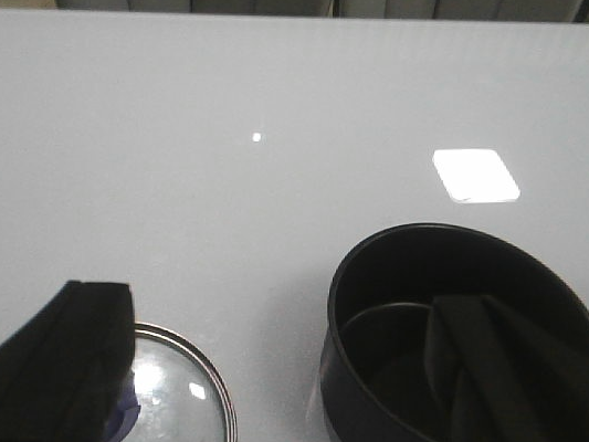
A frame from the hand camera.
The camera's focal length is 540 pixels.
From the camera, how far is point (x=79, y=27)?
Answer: Close to 73.0 centimeters.
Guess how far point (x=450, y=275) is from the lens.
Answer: Its depth is about 42.4 centimeters.
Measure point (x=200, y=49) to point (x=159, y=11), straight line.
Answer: Best guess: 36.6 centimeters.
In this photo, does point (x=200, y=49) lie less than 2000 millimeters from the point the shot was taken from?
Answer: yep
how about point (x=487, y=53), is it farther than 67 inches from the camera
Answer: nope
